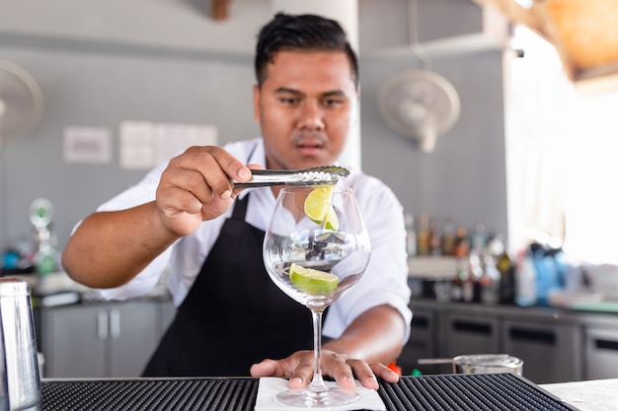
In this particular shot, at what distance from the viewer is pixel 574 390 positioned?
37.1 inches

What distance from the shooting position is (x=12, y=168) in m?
4.53

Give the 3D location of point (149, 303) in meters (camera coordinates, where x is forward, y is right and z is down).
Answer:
(4.22, -1.02, 0.63)

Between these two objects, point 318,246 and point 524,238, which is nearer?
point 318,246

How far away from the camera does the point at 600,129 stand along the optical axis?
4.63 metres

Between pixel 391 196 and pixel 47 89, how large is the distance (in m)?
3.68

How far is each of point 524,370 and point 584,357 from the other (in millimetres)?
296

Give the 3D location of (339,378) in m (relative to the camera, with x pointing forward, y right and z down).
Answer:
(0.86, 0.04, 0.23)

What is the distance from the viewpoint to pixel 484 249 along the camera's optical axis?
4688 millimetres

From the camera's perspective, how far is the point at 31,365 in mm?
737

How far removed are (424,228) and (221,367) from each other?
3.76 m

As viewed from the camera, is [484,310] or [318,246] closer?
[318,246]

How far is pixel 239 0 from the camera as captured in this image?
493 centimetres

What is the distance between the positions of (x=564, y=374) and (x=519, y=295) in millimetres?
511

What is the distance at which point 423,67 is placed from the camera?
529cm

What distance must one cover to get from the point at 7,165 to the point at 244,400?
4.22 meters

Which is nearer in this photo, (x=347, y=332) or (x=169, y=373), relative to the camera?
(x=347, y=332)

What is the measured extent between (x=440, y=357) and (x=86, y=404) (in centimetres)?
339

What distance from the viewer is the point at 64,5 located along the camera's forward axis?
4.35 metres

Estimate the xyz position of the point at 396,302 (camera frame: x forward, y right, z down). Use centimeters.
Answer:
(144, 19, 21)

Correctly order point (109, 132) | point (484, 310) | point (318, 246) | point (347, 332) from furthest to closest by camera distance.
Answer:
1. point (109, 132)
2. point (484, 310)
3. point (347, 332)
4. point (318, 246)

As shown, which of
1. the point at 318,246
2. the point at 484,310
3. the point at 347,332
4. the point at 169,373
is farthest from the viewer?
the point at 484,310

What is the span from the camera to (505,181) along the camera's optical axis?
16.3 ft
